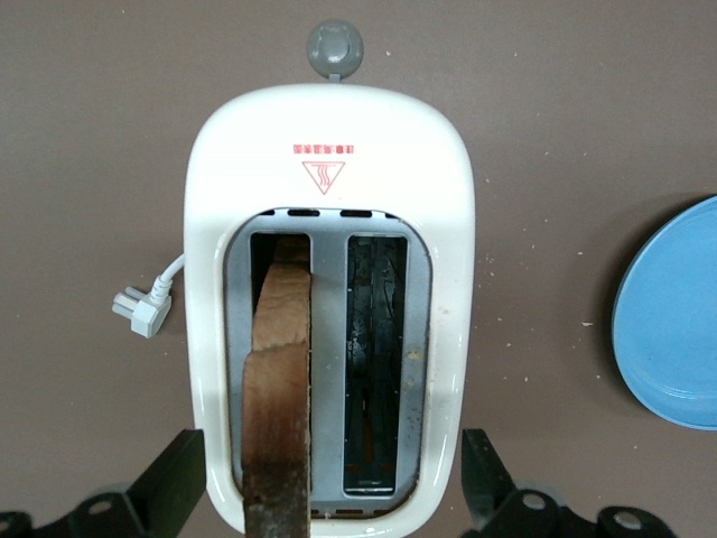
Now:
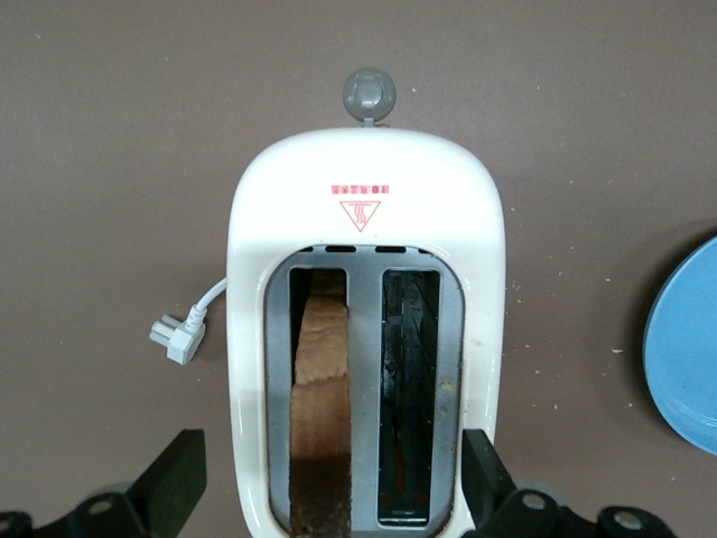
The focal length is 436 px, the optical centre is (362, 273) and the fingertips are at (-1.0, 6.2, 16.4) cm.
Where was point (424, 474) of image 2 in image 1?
[392, 445]
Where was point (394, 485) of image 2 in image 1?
[362, 456]
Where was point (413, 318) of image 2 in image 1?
[385, 290]
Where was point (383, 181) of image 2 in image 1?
[348, 141]
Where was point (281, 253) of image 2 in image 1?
[241, 217]
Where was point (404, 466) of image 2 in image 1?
[373, 438]
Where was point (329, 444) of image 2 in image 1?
[283, 412]
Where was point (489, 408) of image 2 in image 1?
[456, 378]
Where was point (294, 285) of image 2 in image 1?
[255, 251]
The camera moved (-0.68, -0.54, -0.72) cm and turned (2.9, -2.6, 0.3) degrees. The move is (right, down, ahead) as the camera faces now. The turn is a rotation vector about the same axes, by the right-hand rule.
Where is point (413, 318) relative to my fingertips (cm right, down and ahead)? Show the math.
Same point in image 1: (385, 290)
Lens distortion: small
With the camera's turn undone = (385, 290) rotated by (-2.9, 2.6, -0.3) degrees = (405, 312)
Shift in x = 405 - 413 = -8 px, too small to triangulate
Depth ≈ 20.8 cm
Right of the camera = (x - centre x) · depth / focal length = (413 - 362) · 20.8 / 436 = 2.4 cm
Down from the camera = (y - centre y) · depth / focal length = (318 - 273) · 20.8 / 436 = 2.1 cm
Offset = (right, down, depth) - fingertips = (2.4, 2.1, 20.8) - (-1.0, 6.2, 16.4) = (3.4, -4.1, 4.4) cm
Is that point where the fingertips would close? no
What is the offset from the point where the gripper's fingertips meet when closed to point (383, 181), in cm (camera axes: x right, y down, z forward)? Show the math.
Same point in image 1: (348, 141)
Lens distortion: small
With the camera's turn undone = (348, 141) rotated by (-2.9, 2.6, -0.3) degrees = (367, 165)
Shift in x = 367 - 383 = -16 px
Pixels from centre = 367 - 362 = 5 px
Depth = (focal length · move right - pixels from centre · move ahead) / shift = (436 · (-0.68) - 5 · (-0.72)) / (-16) = (-296.48 - (-3.6)) / (-16) = -292.88 / (-16) = 18.3 cm
Right of the camera = (x - centre x) · depth / focal length = (383 - 362) · 18.3 / 436 = 0.9 cm
Down from the camera = (y - centre y) · depth / focal length = (181 - 273) · 18.3 / 436 = -3.9 cm
Offset = (right, down, depth) - fingertips = (0.9, -3.9, 18.3) - (-1.0, 6.2, 16.4) = (1.9, -10.1, 1.9) cm
Is that point where the fingertips would close? no
